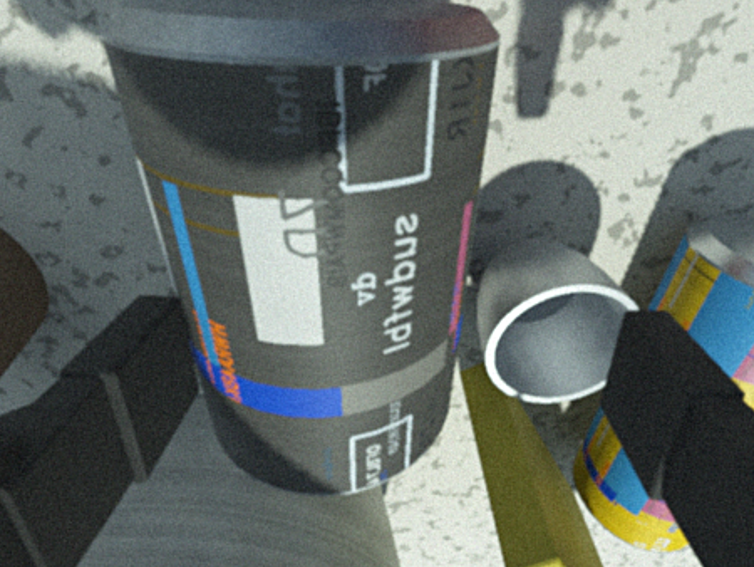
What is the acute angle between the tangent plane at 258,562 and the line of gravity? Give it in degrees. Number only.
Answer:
9
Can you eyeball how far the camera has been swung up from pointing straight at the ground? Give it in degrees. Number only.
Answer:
35
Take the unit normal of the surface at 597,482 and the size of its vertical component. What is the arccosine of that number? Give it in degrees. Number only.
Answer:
76
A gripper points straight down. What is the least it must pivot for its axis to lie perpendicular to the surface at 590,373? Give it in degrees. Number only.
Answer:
89
